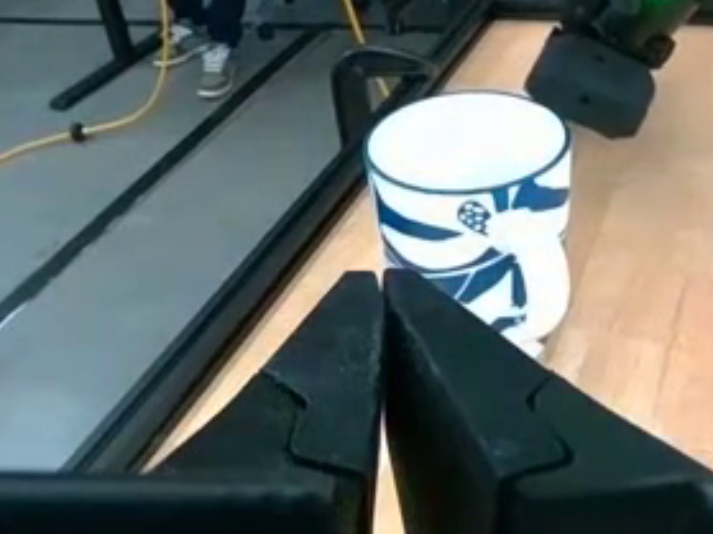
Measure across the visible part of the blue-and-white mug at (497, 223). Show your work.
Actual size: about 7.6 cm
Endpoints: (379, 223), (568, 223)
Size in the image = 568 - 379 = 189 px
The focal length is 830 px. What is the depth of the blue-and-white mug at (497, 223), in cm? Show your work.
Depth = focal length * actual size / size in the image = 830 * 7.6 / 189 = 33.4 cm
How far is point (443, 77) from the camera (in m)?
0.643
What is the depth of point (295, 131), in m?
2.516
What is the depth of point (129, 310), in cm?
189.8
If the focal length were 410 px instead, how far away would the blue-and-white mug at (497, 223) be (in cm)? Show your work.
Depth = focal length * actual size / size in the image = 410 * 7.6 / 189 = 16.5 cm
